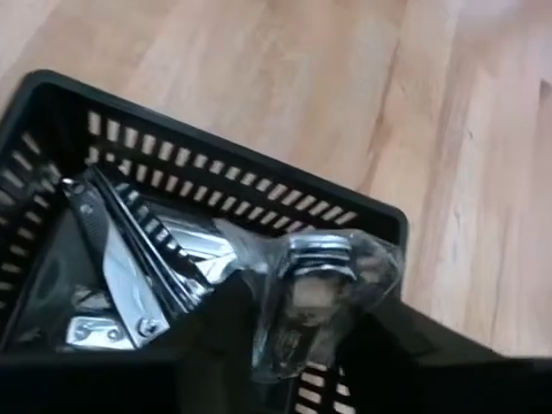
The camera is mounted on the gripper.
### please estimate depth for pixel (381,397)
7.0 cm.

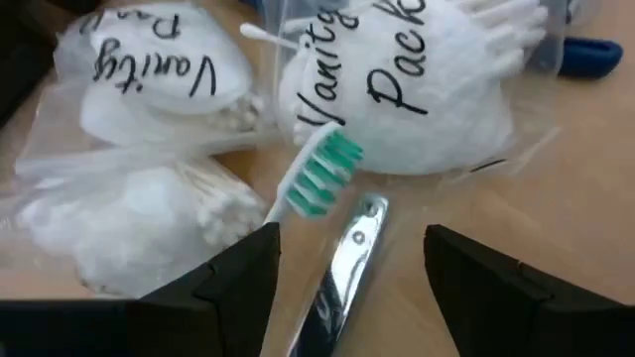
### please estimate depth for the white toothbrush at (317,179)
9.8 cm.

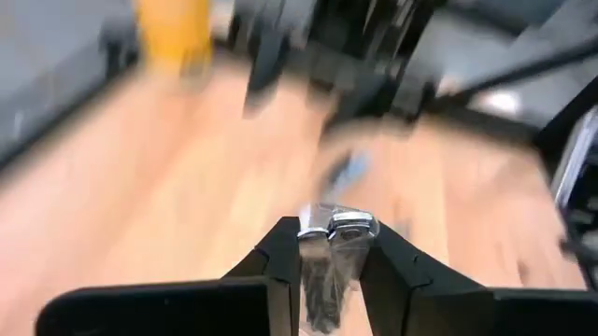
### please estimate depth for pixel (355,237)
8.9 cm.

